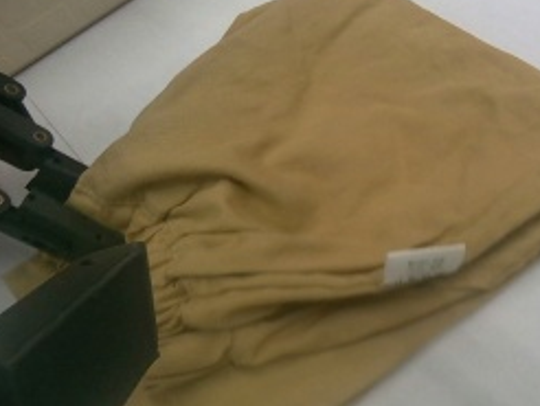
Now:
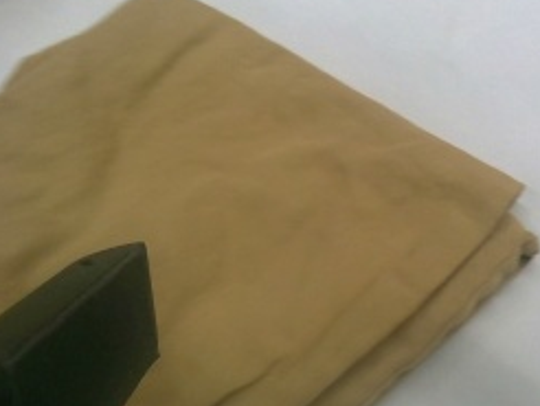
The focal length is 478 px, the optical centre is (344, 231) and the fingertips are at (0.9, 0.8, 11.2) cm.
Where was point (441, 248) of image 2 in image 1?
out of view
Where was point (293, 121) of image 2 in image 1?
[445, 68]
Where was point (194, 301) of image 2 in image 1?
[379, 189]
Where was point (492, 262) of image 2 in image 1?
out of view
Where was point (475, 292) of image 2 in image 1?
out of view
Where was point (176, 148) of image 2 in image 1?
[355, 83]
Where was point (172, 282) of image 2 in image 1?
[362, 175]
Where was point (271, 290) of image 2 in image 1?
[438, 184]
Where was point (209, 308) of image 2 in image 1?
[391, 194]
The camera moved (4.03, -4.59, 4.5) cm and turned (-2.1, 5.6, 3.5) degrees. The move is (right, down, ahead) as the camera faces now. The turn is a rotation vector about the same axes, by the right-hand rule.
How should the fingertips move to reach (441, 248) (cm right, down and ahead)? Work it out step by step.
In image 1: out of view, so can't triangulate
Depth by eye ≈ 14.8 cm
Right of the camera = (x - centre x) · depth / focal length = (441 - 344) · 14.8 / 478 = 3.0 cm
Down from the camera = (y - centre y) · depth / focal length = (248 - 231) · 14.8 / 478 = 0.5 cm
Offset = (right, down, depth) - fingertips = (3.0, 0.5, 14.8) - (0.9, 0.8, 11.2) = (2.1, -0.3, 3.6) cm
Would closing now pinch that exact spot? no
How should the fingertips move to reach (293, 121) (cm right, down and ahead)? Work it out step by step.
In image 1: (445, 68)
Lens distortion: small
Without the rotation = (445, 68) rotated by (2.1, -5.6, -3.5) degrees = (387, 46)
Parallax in x = 387 - 293 = 94 px
Pixels from centre = 387 - 344 = 43 px
Depth = (focal length · move right - pixels from centre · move ahead) / parallax = (478 · 4.03 - 43 · 4.5) / 94 = (1926.34 - 193.5) / 94 = 1732.84 / 94 = 18.4 cm
Right of the camera = (x - centre x) · depth / focal length = (293 - 344) · 18.4 / 478 = -2.0 cm
Down from the camera = (y - centre y) · depth / focal length = (121 - 231) · 18.4 / 478 = -4.2 cm
Offset = (right, down, depth) - fingertips = (-2.0, -4.2, 18.4) - (0.9, 0.8, 11.2) = (-2.9, -5.0, 7.2) cm
Would closing now pinch that exact spot? no
